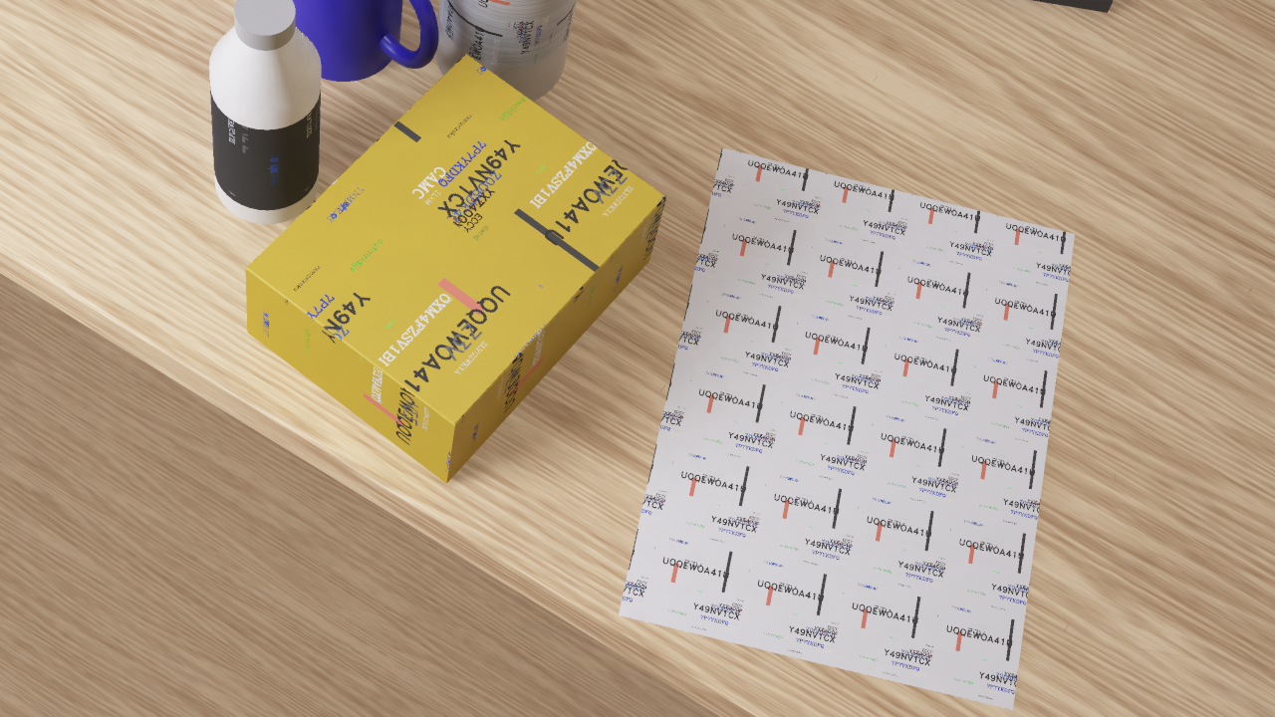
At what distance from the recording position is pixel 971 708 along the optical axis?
4.004 ft

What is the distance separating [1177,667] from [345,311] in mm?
474

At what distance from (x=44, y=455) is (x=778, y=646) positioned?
1118 millimetres

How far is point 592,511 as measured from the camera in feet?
4.081

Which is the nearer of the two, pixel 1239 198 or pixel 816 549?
pixel 816 549

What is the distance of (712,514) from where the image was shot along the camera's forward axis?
49.30 inches

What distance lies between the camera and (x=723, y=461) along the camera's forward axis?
49.90 inches

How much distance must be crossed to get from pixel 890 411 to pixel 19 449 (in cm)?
111.0

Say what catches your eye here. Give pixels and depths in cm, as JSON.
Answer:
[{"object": "bottle", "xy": [265, 114], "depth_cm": 120.2}]

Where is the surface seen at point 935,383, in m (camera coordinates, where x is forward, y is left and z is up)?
(1.307, -0.165, -0.014)

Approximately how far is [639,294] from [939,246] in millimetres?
178

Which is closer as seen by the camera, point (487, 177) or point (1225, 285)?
point (487, 177)

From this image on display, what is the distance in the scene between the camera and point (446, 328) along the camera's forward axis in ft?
3.947

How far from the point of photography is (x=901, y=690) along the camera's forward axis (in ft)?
4.003

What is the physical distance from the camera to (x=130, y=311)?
126.3 centimetres

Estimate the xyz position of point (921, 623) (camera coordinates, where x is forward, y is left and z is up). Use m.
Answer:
(1.239, -0.149, -0.139)

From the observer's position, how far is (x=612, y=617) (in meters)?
1.217
